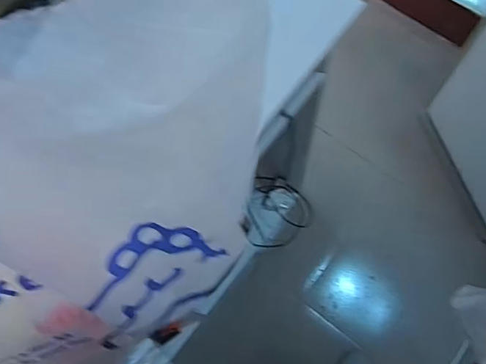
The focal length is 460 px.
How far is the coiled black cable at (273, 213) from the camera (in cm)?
131.6
